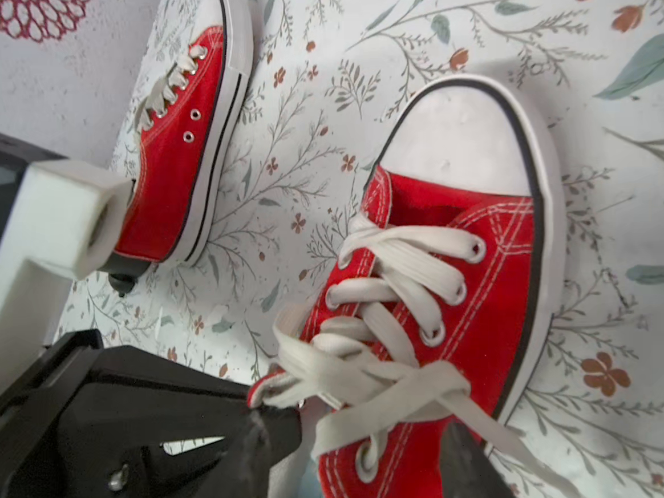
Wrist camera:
Relative to the gripper, the shoe at (x=452, y=274) is on the right.
Only counting the approach direction, the shoe at (x=452, y=274) is forward of the fingertip plane by 2.0 in.
In the end effector's frame, the shoe at (x=452, y=274)'s up/down displacement from the approach line is 0.6 in up.
